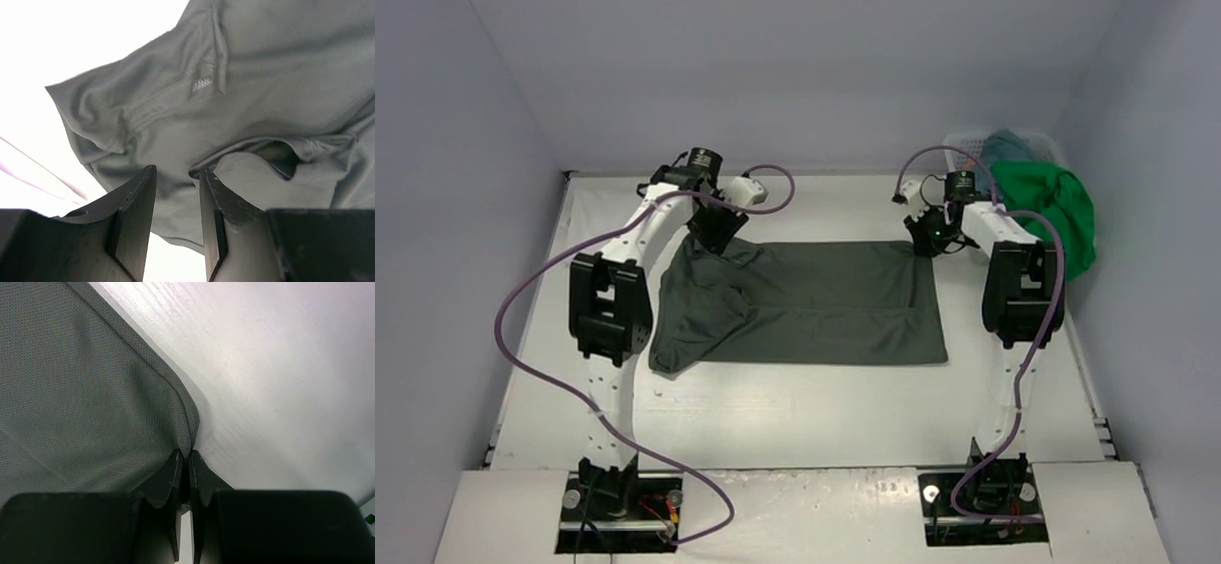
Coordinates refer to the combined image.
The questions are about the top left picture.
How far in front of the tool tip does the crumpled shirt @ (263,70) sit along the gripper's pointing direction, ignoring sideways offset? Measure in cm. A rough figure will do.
about 9 centimetres
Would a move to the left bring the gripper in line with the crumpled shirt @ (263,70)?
no
